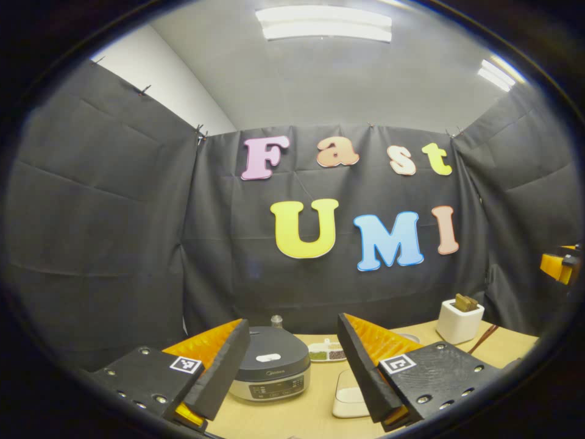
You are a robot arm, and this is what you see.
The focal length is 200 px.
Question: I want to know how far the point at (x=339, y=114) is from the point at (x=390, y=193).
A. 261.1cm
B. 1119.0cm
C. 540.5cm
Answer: A.

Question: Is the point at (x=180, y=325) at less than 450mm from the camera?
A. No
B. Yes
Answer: A.

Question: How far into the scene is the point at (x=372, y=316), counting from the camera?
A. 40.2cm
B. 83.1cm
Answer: B.

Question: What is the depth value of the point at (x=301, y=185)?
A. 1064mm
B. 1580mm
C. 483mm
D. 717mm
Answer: A.

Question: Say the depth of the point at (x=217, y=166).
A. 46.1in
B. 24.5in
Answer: A.

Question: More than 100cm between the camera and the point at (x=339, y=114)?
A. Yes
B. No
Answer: A.

